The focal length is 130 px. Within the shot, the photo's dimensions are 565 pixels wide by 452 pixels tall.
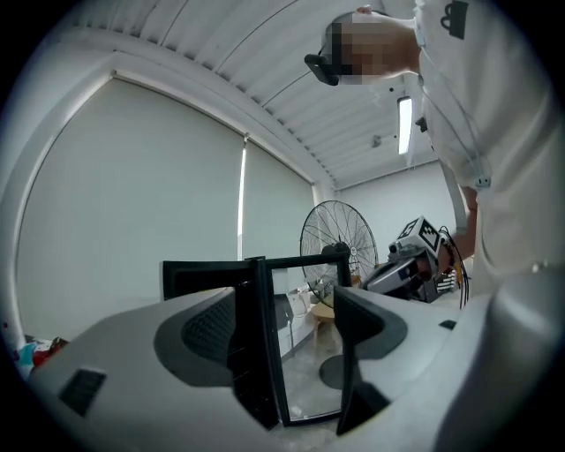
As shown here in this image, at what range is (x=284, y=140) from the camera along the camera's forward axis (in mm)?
1833

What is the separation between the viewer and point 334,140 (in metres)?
2.049

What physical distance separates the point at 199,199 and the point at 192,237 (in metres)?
0.330

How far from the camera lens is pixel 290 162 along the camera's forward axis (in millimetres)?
2089

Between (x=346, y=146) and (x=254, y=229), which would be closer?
(x=254, y=229)

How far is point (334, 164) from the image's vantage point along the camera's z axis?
264.0cm

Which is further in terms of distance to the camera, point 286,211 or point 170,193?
point 286,211

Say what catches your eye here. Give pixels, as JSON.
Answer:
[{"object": "fridge", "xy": [207, 277]}]

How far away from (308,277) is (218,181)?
116.7 cm

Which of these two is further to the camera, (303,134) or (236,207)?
(303,134)

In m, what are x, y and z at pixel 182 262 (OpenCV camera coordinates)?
(-0.324, 0.121, 0.354)

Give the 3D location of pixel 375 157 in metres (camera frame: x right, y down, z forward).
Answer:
(1.949, -1.433, 2.346)

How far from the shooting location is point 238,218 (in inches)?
50.41

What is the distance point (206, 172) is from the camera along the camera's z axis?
3.581ft

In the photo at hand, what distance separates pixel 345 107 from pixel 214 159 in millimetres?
1898

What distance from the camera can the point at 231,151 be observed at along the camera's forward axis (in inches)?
53.59

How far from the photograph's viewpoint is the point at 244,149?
59.26 inches

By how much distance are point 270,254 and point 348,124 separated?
2277 millimetres
